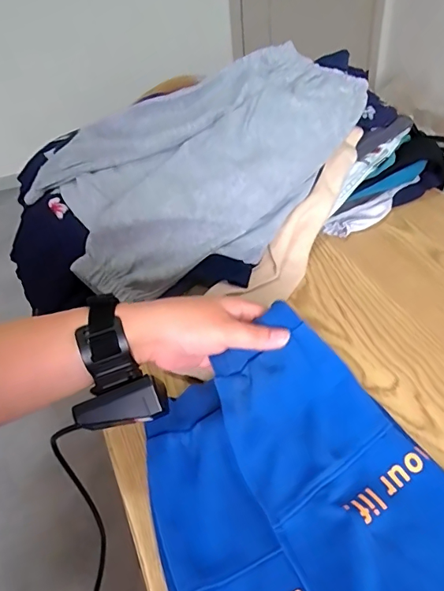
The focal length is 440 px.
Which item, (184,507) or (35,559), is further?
(35,559)

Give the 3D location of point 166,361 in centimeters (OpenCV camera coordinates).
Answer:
(-4.6, 5.4, 36.6)

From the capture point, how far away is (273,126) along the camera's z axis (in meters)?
0.607

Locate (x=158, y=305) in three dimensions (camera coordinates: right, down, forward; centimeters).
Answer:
(-5.1, 0.8, 35.3)

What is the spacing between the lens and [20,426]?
1251 millimetres

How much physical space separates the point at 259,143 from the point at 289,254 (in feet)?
0.523

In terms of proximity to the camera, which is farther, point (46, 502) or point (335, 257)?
point (46, 502)

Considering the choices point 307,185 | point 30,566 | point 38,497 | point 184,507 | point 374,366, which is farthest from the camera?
point 38,497

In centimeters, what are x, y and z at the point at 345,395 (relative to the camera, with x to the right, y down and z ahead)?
(10.5, 8.6, 37.7)

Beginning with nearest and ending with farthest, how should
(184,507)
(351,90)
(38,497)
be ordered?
(184,507)
(351,90)
(38,497)

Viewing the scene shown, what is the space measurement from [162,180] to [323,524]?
1.425 feet

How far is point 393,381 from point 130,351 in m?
0.267

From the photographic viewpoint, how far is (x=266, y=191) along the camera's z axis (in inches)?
22.24

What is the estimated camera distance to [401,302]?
532 millimetres

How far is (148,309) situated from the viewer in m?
0.352

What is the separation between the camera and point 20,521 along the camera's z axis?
1111 millimetres

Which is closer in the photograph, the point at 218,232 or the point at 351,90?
the point at 218,232

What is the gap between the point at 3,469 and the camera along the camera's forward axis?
1210 millimetres

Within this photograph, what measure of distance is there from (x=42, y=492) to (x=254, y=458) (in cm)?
101.2

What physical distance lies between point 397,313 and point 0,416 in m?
0.427

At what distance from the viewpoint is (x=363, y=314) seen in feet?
1.728

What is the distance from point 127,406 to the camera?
343 millimetres

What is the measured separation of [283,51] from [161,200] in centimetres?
38.3
